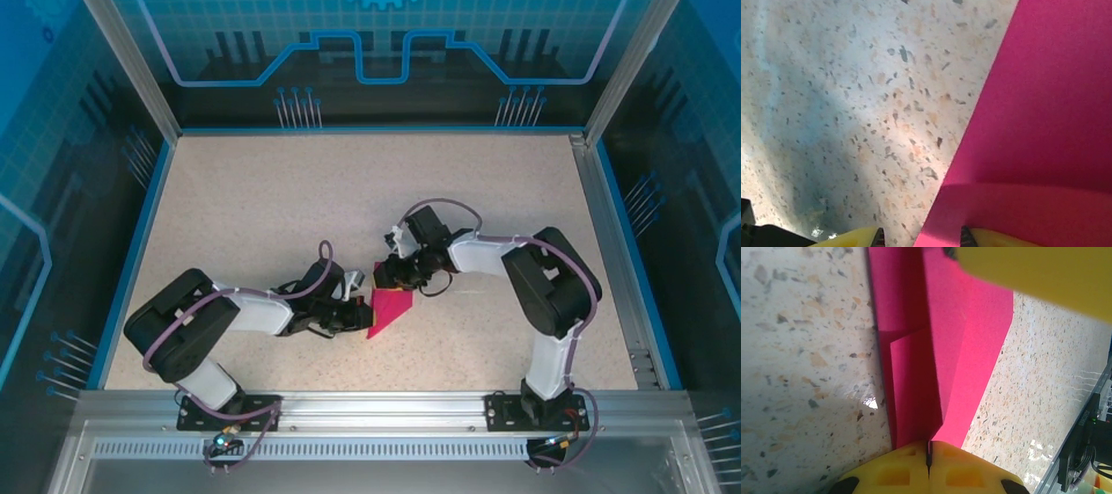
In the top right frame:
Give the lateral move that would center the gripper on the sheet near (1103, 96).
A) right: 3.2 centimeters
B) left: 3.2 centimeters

A) right: 3.2 centimeters

